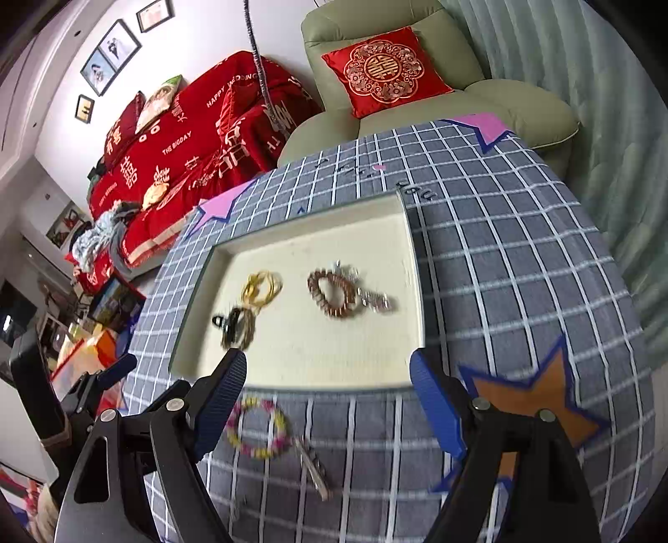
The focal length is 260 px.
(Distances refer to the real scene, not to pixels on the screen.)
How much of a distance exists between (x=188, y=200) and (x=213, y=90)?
0.786m

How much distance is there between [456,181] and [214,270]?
1.233 ft

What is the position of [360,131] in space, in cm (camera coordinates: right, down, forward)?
(11.1, -51.9, 75.4)

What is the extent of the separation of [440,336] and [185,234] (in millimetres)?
595

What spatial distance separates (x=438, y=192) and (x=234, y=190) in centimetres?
47.7

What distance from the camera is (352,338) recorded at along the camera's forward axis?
234 mm

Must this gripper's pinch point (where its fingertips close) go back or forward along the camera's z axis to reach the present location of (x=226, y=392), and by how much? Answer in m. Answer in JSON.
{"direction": "back", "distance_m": 0.039}

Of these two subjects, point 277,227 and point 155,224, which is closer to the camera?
point 277,227

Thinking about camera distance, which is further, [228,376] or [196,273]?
[196,273]

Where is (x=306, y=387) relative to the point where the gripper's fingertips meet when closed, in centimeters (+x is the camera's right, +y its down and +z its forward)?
(-2.1, 5.8, 9.6)

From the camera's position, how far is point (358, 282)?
0.266 m

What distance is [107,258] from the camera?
4.940ft

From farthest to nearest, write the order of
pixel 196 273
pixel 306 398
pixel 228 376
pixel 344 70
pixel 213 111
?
pixel 213 111 > pixel 344 70 > pixel 196 273 > pixel 306 398 > pixel 228 376

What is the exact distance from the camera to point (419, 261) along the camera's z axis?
25.2 centimetres

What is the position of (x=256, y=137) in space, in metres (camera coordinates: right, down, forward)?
(-0.265, -0.551, 0.818)

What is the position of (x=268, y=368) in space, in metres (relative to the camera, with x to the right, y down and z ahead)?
(-0.061, 0.086, 0.251)

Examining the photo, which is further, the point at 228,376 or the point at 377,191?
the point at 377,191

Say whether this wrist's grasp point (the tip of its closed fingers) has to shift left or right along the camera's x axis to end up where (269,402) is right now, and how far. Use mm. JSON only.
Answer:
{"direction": "left", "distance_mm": 58}

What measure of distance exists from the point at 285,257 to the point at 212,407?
0.272 m

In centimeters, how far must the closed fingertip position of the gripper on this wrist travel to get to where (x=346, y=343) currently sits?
10.7

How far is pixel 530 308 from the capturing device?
175 mm

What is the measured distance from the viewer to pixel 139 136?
1.320m

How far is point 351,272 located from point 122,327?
78.0 cm

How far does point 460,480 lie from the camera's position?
0.043 metres

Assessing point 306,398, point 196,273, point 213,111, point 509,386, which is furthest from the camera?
point 213,111

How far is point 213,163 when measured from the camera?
44.65 inches

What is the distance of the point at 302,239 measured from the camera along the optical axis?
342mm
